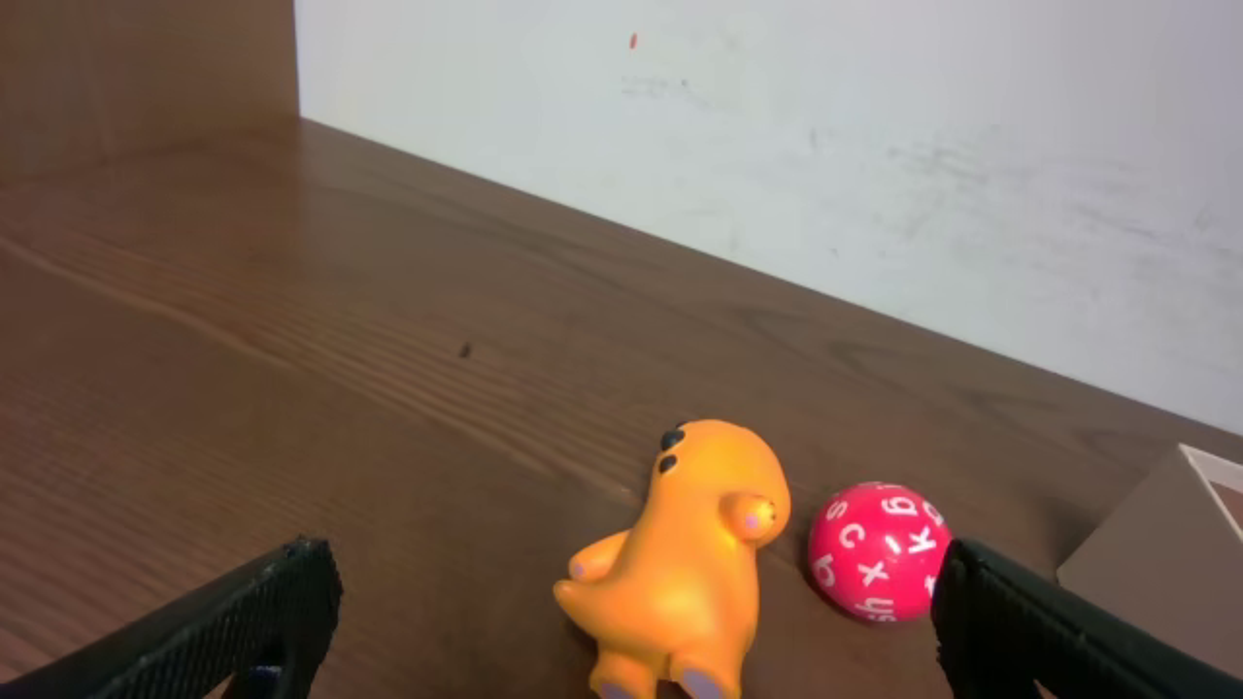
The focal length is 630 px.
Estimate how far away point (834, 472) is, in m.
0.392
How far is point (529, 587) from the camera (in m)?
0.279
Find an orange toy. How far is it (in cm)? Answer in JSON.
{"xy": [663, 591], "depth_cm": 22.1}
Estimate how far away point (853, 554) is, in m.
0.283
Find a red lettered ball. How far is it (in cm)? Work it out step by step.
Position in the image: (882, 536)
Endpoints: (855, 615), (897, 486)
Size in the image = sqrt((897 - 855)^2 + (615 - 486)^2) = 136 px
True size: about 6.3 cm
Distance from the camera = focal length * true size / size in the image = 630 * 6.3 / 136 = 29.2 cm
